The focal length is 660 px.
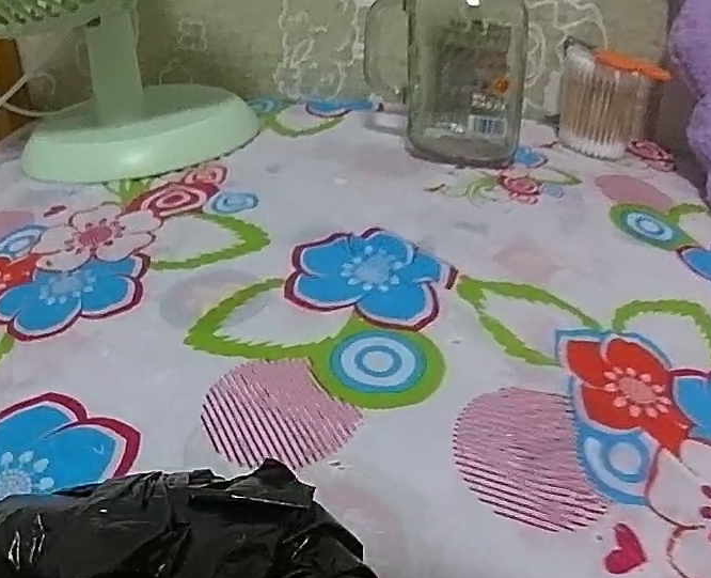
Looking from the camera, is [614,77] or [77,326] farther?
[614,77]

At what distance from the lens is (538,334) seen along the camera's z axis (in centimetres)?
26.1

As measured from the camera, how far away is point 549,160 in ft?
1.453

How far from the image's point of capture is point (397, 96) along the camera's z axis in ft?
1.742

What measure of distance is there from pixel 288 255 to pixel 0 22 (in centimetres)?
21.8

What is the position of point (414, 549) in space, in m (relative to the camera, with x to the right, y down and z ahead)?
(0.018, 0.070, 0.171)

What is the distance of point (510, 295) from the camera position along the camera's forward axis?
286 millimetres

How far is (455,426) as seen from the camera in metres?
0.214

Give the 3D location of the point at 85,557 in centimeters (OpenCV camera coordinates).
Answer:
(-4.7, 4.6, 10.2)

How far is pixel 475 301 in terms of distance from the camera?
0.279 metres

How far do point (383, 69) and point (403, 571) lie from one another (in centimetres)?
44.3

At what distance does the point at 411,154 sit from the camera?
430 mm

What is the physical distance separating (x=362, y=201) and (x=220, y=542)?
271 mm

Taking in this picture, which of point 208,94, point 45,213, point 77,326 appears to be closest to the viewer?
point 77,326

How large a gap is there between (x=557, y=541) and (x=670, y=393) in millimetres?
96

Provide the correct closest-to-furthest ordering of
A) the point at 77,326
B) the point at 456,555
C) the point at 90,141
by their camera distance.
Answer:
the point at 456,555
the point at 77,326
the point at 90,141

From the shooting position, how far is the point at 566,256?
323mm

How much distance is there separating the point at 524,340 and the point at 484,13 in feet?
0.723

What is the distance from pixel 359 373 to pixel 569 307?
0.107m

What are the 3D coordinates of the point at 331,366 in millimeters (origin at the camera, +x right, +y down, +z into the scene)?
(-9, 28, 237)

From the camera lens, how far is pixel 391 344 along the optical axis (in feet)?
0.823

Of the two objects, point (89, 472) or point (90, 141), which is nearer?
point (89, 472)

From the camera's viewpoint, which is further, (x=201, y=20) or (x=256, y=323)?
(x=201, y=20)
